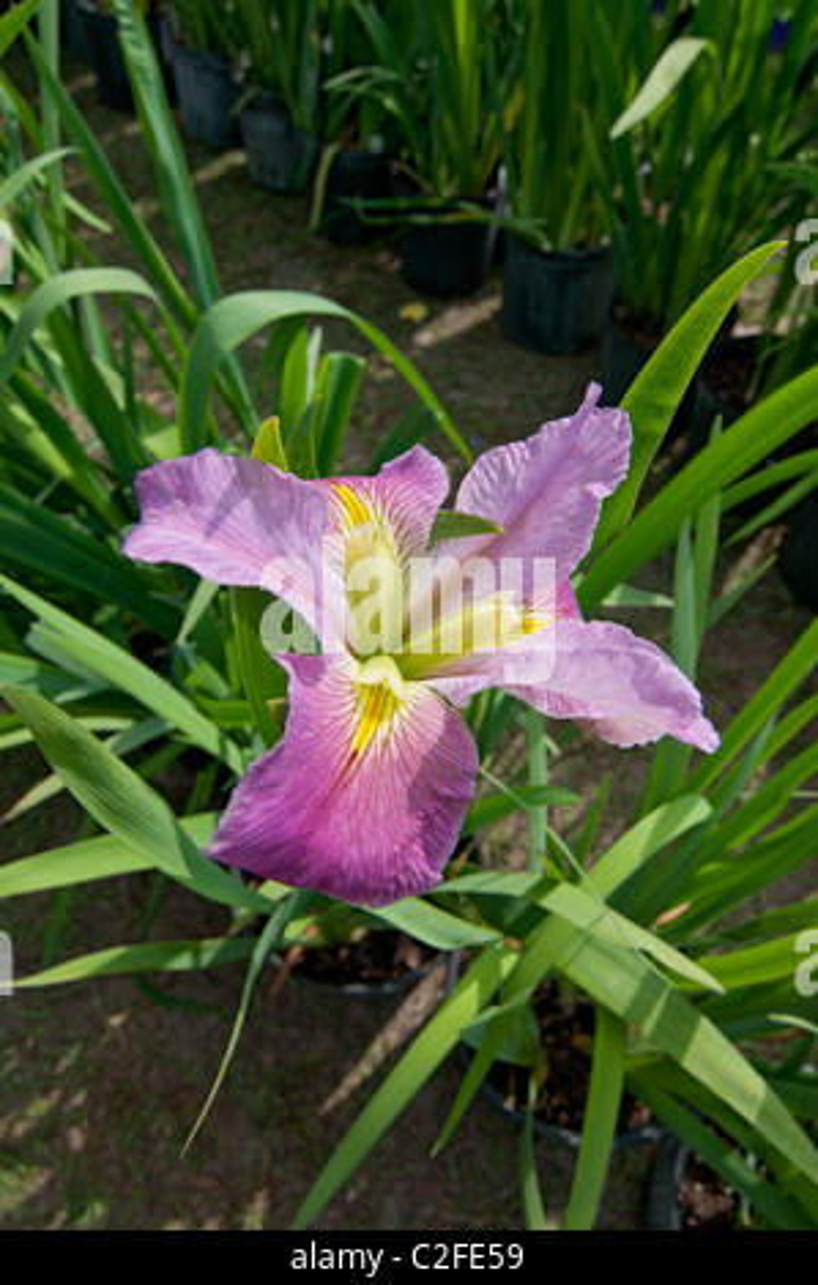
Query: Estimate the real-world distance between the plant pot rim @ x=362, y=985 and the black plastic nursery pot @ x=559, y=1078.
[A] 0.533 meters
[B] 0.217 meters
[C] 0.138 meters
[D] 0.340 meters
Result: C
